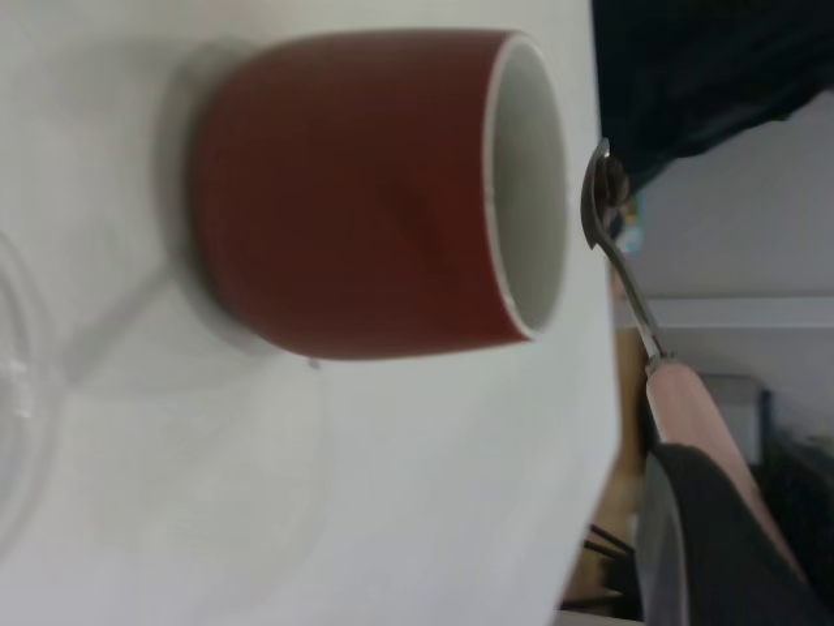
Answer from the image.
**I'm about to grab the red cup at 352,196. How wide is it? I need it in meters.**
approximately 0.107m

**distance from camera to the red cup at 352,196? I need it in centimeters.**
approximately 18.8cm

